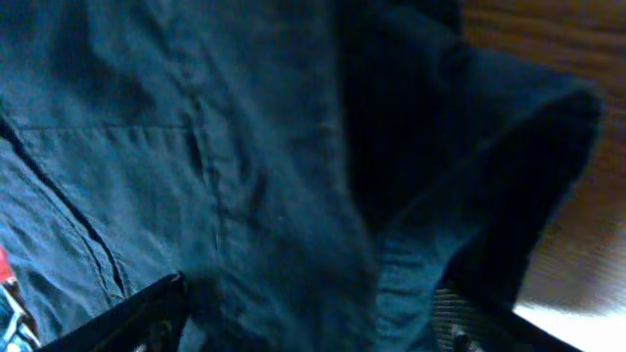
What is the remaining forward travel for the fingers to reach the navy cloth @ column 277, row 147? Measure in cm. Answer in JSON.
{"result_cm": 2.0}
